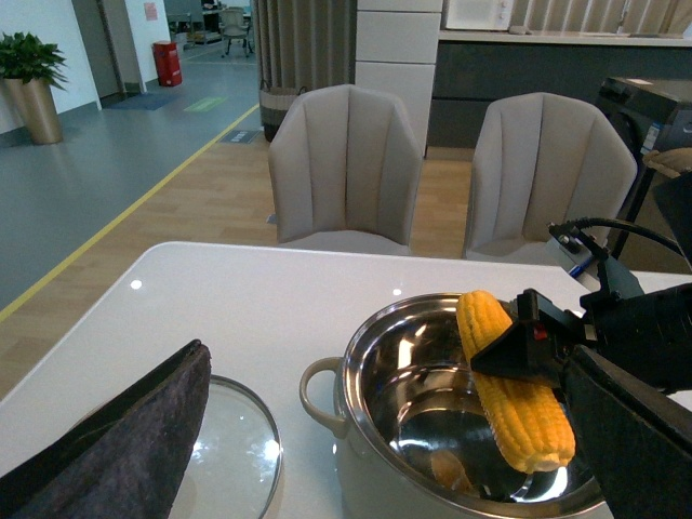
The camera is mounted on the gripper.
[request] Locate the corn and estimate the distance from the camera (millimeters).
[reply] [520, 399], 279 mm
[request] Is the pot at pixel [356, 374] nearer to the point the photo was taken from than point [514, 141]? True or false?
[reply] True
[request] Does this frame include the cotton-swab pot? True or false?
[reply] False
